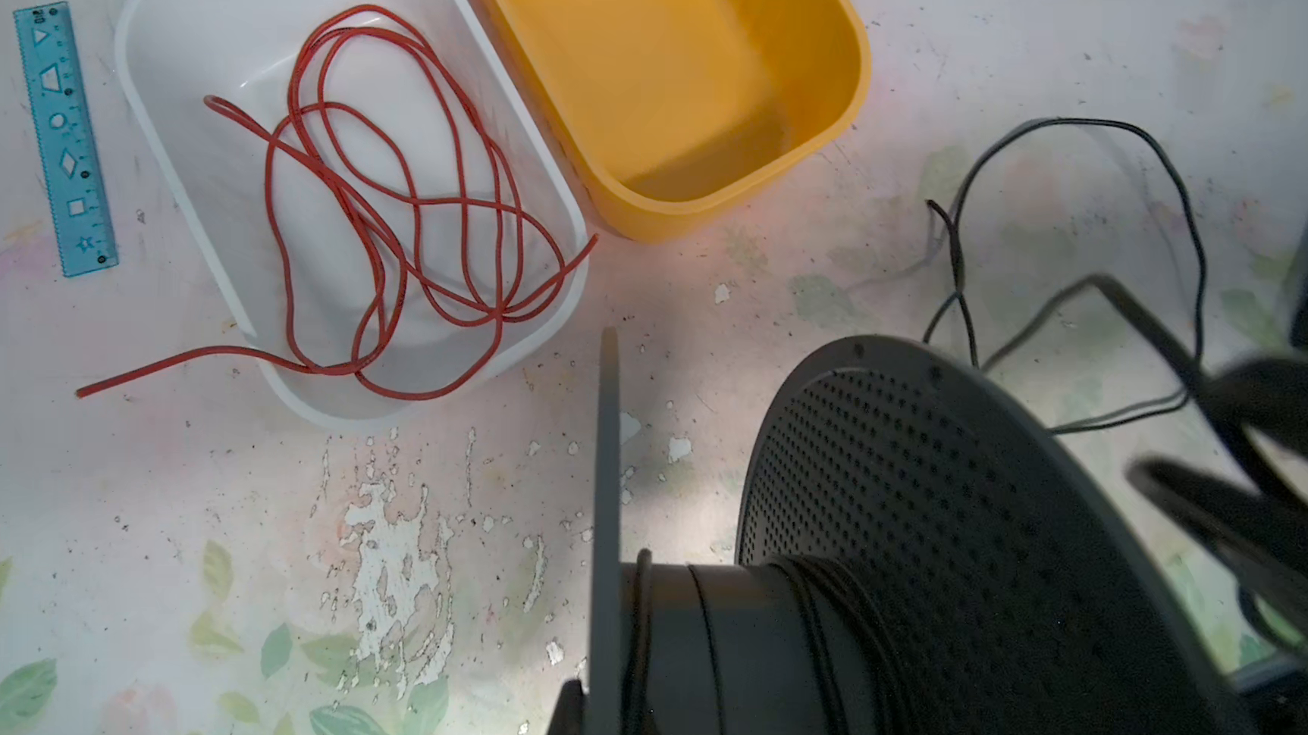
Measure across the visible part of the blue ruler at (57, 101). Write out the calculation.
Real span: about 16.0 cm
Edges: (39, 6), (91, 270)
Span in pixels = sqrt((91 - 39)^2 + (270 - 6)^2) = 269 px
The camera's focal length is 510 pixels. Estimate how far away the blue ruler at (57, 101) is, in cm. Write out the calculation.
Distance from the camera = focal length * real span / span in pixels = 510 * 16.0 / 269 = 30.3 cm
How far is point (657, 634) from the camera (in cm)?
11.2
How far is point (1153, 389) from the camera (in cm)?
32.8
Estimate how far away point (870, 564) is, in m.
0.116
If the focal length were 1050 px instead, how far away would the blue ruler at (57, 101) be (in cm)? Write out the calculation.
Distance from the camera = focal length * real span / span in pixels = 1050 * 16.0 / 269 = 62.5 cm
